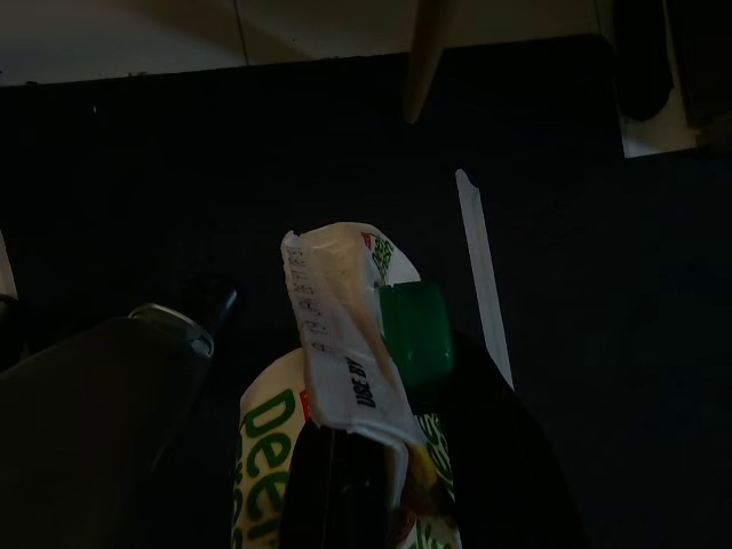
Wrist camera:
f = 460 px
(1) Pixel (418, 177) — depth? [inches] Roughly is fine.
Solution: Depth: 27 in.
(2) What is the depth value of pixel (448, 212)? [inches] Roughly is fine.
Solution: Its depth is about 28 in.
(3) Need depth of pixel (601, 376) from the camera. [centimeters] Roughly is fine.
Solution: About 75 cm from the camera.
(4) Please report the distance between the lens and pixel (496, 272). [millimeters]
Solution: Depth: 714 mm.
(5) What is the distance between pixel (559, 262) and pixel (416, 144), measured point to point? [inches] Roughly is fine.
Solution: Approximately 12 in.
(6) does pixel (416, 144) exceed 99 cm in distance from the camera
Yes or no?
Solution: No.
